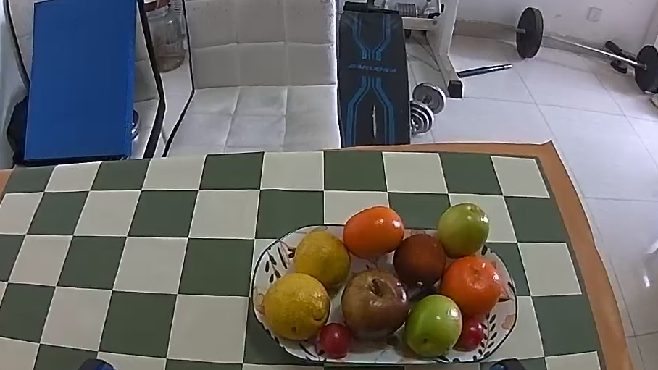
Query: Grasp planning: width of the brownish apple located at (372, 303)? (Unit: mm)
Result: 62
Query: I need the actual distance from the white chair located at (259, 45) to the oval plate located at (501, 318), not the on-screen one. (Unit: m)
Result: 0.92
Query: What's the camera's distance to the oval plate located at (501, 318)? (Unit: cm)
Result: 41
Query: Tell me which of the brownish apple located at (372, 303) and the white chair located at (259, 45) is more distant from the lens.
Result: white chair
